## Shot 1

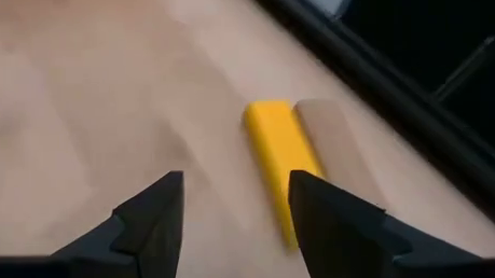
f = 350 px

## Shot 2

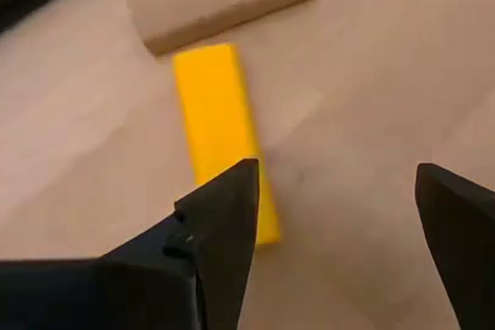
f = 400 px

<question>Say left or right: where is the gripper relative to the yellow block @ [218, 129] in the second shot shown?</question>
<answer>right</answer>
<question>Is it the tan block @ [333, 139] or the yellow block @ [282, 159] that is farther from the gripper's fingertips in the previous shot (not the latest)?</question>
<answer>tan block</answer>
